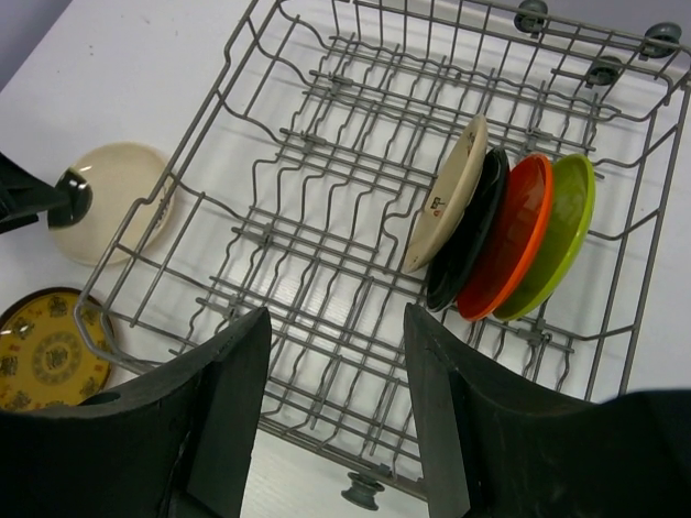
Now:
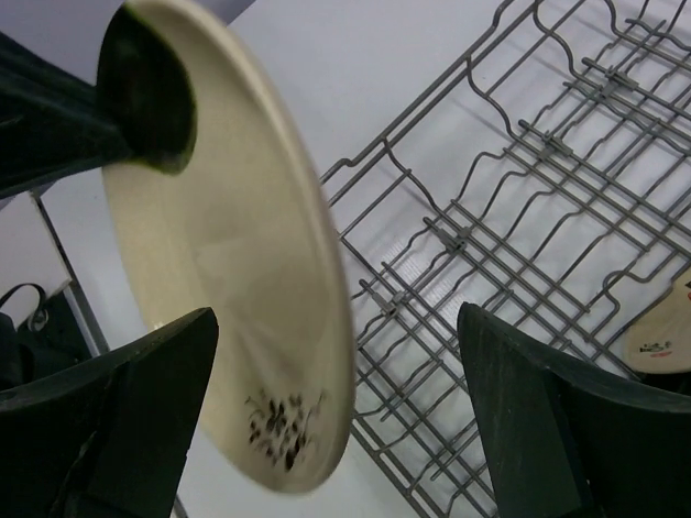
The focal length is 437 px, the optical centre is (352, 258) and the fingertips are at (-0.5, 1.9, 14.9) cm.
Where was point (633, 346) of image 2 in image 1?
[410, 262]
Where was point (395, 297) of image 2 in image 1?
[231, 300]
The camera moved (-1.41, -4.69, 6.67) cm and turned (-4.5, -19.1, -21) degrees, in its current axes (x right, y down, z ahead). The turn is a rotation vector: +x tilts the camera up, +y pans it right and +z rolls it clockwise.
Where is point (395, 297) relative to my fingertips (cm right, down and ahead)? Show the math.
Match in image 1: (231, 300)
Lens distortion: small
With the camera's turn undone = (231, 300) rotated by (4.5, 19.1, 21) degrees = (376, 247)
Parallax in y = 247 - 297 = -50 px
Pixels from centre = 247 - 258 = -11 px
Depth = (focal length · move down - pixels from centre · move ahead) / parallax = (437 · (-4.69) - (-11) · 6.67) / (-50) = (-2049.53 - (-73.37)) / (-50) = -1976.16 / (-50) = 39.5 cm
Right of the camera = (x - centre x) · depth / focal length = (395 - 352) · 39.5 / 437 = 3.9 cm
Down from the camera = (y - centre y) · depth / focal length = (297 - 258) · 39.5 / 437 = 3.5 cm
From the fingertips = (right, down, depth) - fingertips = (3.9, 3.5, 39.5) - (-0.5, 1.9, 14.9) = (4.4, 1.6, 24.6) cm
Between the fingers? no
